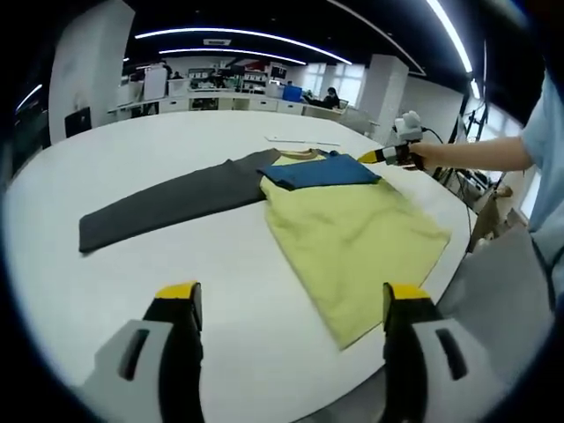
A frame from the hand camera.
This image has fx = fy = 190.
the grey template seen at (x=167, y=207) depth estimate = 23.0 centimetres.
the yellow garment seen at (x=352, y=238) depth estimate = 25.9 centimetres.
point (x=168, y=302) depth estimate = 7.4 centimetres.
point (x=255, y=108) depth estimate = 214.0 centimetres.
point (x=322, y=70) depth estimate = 517.0 centimetres.
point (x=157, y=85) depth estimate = 138.1 centimetres.
